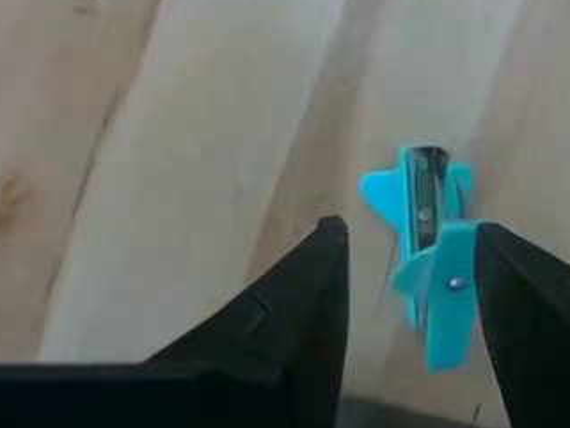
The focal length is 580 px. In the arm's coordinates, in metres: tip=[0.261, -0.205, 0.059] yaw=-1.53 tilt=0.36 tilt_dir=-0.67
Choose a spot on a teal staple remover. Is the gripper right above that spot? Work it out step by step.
Teal staple remover: pixel (418, 194)
Spot straight below the gripper: (356, 203)
Offset right in the image ≈ 0.013 m
Offset up in the image ≈ 0.003 m
Image right, in the arm's axes = (cos(yaw), sin(yaw)) = (cos(-1.53), sin(-1.53)) = (0.041, -0.999)
Image up, in the arm's axes = (-sin(yaw), cos(yaw)) = (0.999, 0.041)
Move = offset right * image right + offset up * image up = 0.013 * (0.041, -0.999) + 0.003 * (0.999, 0.041) = (0.004, -0.013) m
Goal = tip + move = (0.261, -0.205) + (0.004, -0.013) = (0.265, -0.218) m
Distance to move = sqrt(0.004^2 + (-0.013)^2) = 0.014 m
Lined up (within 0.02 m)? 0.014 < 0.02, so yes
